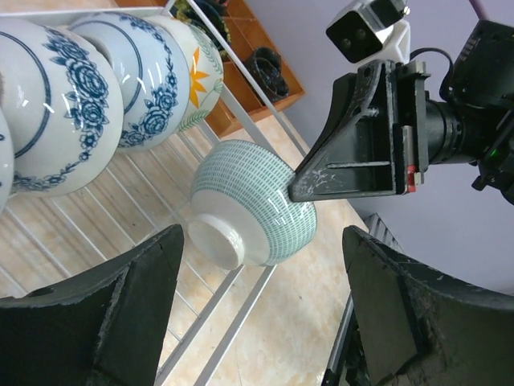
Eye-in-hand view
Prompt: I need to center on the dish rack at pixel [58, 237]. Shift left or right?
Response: The answer is left.

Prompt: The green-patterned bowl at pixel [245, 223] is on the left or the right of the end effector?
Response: Pretty sure it's left.

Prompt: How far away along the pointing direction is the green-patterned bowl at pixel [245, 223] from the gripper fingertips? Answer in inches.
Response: 1.7 in.

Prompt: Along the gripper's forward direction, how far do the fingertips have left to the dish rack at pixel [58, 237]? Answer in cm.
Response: 6.1 cm or so.

